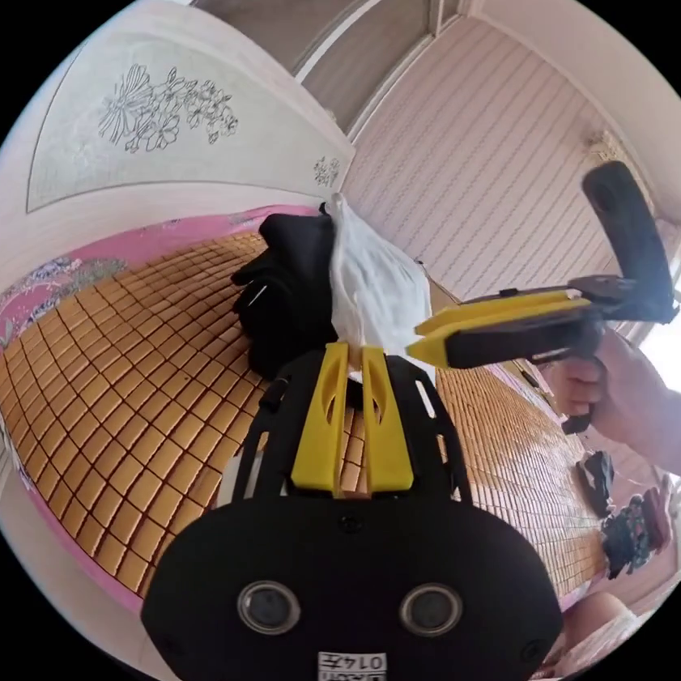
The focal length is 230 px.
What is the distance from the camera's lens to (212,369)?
0.733 feet

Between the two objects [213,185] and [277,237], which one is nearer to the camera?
[277,237]

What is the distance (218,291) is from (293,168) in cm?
62.1

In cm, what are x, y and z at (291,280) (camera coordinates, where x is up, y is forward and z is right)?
(4.5, 16.7, -3.7)

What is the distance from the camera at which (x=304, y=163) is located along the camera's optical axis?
68.8cm

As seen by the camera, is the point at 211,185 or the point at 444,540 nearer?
the point at 444,540

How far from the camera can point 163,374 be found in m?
0.190

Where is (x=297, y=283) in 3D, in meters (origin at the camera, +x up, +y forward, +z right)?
(0.043, 0.168, -0.033)

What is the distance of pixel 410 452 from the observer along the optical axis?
0.216 ft

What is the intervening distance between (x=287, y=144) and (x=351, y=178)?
0.709 metres

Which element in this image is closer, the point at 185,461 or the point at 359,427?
the point at 185,461

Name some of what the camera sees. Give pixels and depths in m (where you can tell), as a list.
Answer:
- black garment (289, 295): 0.170 m
- white short sleeve (369, 287)

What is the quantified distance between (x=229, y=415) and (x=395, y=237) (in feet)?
4.624

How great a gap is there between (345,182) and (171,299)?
1267 mm

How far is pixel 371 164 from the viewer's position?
107.7 cm

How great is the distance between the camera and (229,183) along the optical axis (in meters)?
0.460

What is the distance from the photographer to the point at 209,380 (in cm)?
21.3

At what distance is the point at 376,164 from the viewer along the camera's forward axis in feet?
3.512
